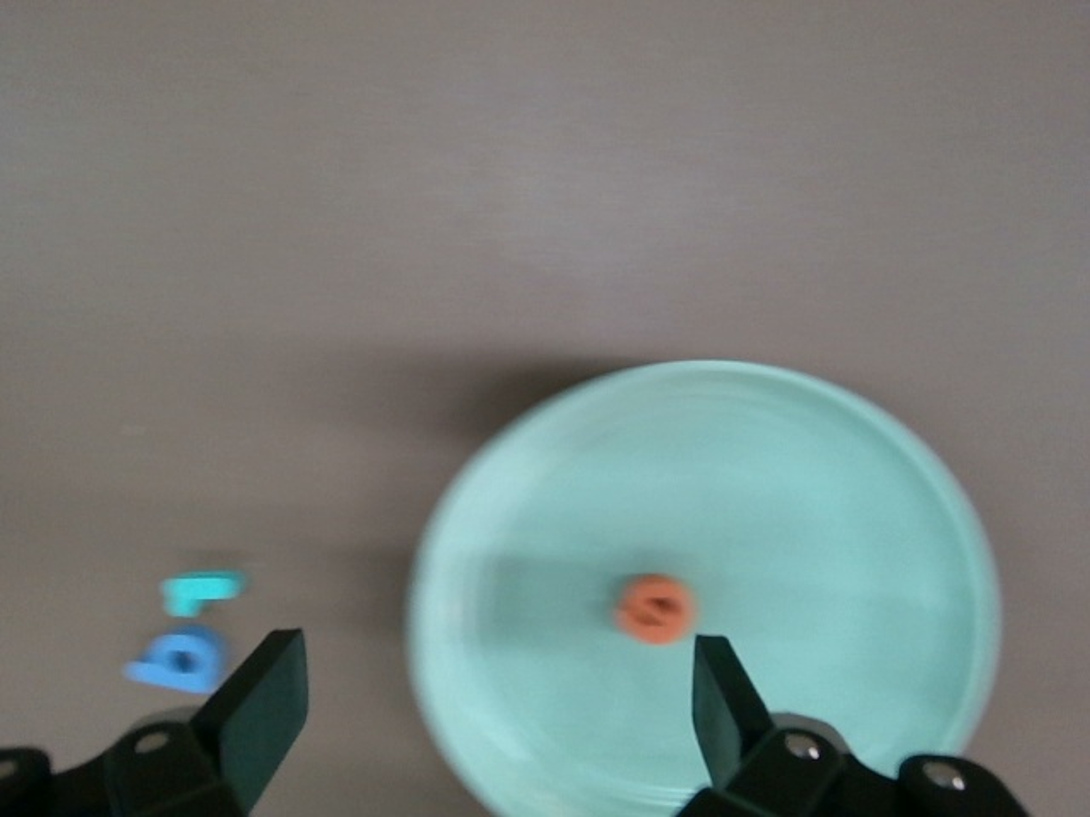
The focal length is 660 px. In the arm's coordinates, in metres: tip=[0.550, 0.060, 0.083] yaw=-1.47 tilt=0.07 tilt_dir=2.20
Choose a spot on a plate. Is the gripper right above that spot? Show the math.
Plate: at (818, 494)
Spot straight below the gripper: (531, 539)
Gap right in the picture ~ 0.104 m
Gap up in the picture ~ 0.017 m
Picture right, in the arm's axes = (cos(yaw), sin(yaw)) = (cos(-1.47), sin(-1.47)) = (0.101, -0.995)
Picture up, in the arm's axes = (-sin(yaw), cos(yaw)) = (0.995, 0.101)
Move = gap right * picture right + gap up * picture up = 0.104 * (0.101, -0.995) + 0.017 * (0.995, 0.101) = (0.027, -0.102) m
New position = tip + move = (0.550, 0.060) + (0.027, -0.102) = (0.577, -0.042) m
Distance to move = sqrt(0.027**2 + (-0.102)**2) = 0.106 m
Lined up (within 0.02 m)? 0.106 >= 0.02, so no
